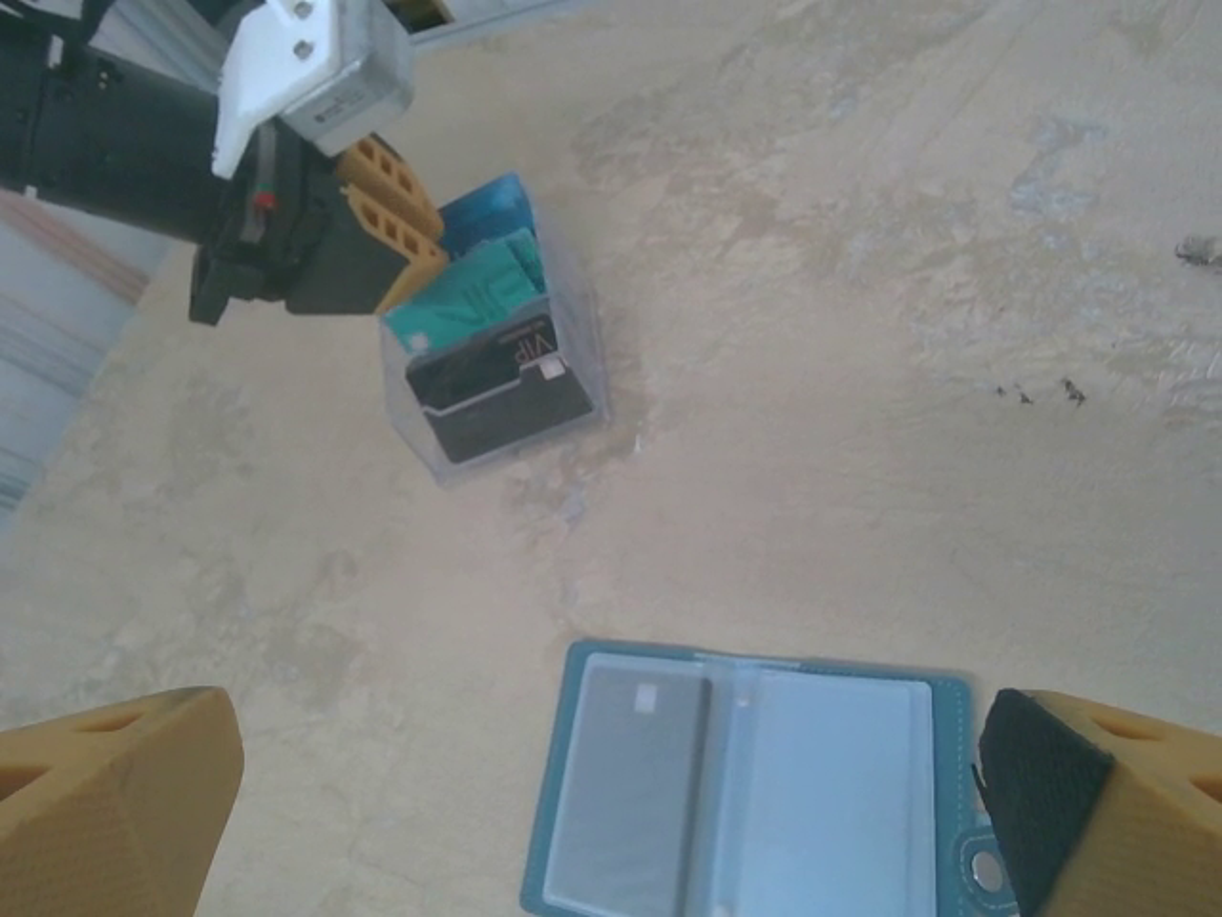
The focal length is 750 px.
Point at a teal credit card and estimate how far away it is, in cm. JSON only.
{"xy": [493, 277], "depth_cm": 38.3}
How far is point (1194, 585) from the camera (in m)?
0.242
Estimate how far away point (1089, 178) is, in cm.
32.2
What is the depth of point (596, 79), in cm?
52.0
